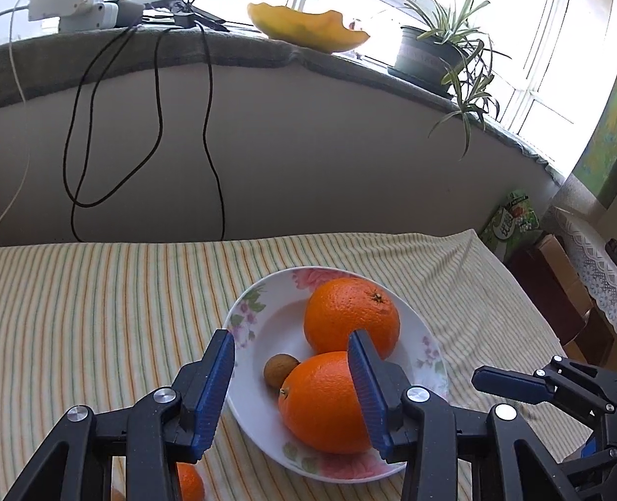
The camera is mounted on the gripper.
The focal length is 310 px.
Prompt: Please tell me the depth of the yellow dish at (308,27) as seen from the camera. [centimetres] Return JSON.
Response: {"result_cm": 31.3}

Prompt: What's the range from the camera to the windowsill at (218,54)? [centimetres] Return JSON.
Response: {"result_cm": 29.2}

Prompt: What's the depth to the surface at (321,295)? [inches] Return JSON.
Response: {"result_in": 8.5}

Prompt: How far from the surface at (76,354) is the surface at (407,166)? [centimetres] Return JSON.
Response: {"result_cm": 55.9}

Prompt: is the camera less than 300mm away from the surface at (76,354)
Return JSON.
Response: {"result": true}

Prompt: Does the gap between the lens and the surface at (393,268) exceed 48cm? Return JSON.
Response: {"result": false}

